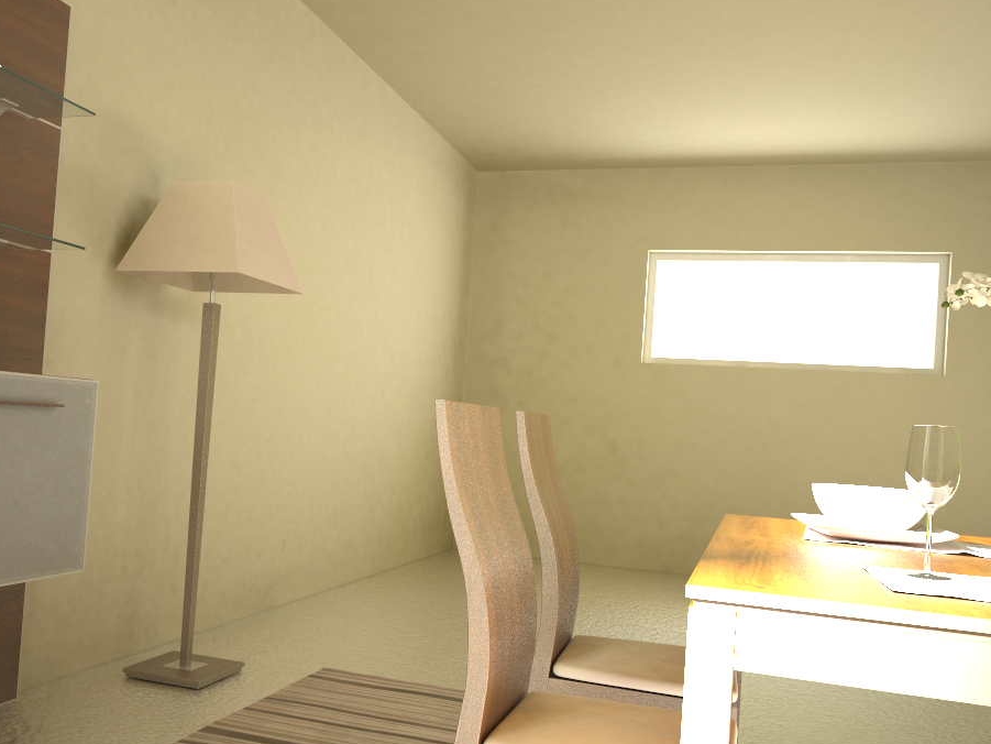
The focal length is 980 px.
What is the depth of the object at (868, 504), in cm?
207.1
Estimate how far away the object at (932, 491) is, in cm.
149.5
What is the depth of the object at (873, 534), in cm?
207.0
